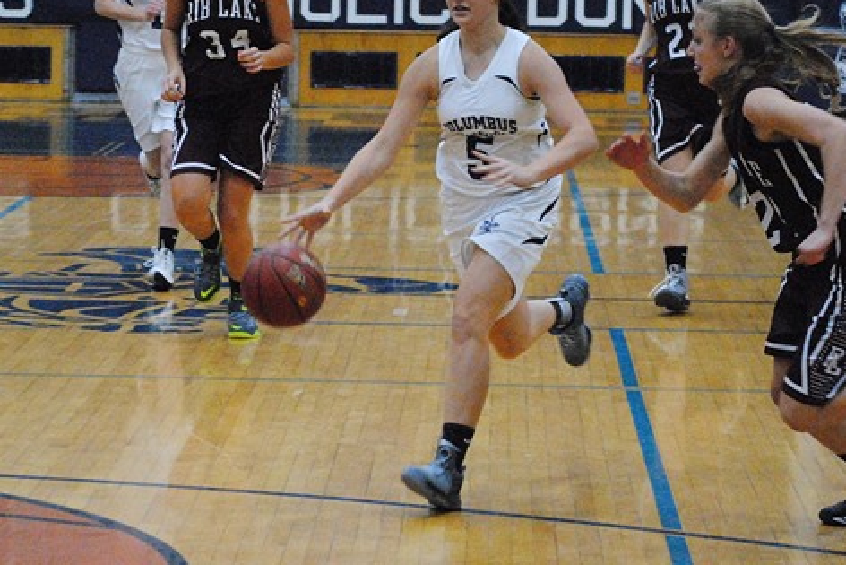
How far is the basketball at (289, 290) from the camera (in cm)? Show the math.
Edges: (241, 285), (327, 285)
True size ~ 26.8 cm
Apparent size = 327 - 241 = 86 px
Focal length ~ 2950 px
Depth = focal length * true size / apparent size = 2950 * 26.8 / 86 = 919.3 cm
